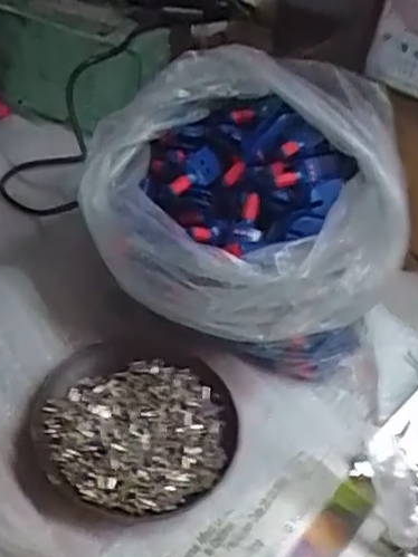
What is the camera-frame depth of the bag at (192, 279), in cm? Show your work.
Opposite edges: (246, 46), (246, 354)
True span parallel to the image plane: about 20.7 cm
Span in pixels = 354 - 46 = 308 px
Focal length: about 670 px
Distance from the camera = focal length * true span / span in pixels = 670 * 20.7 / 308 = 45.0 cm
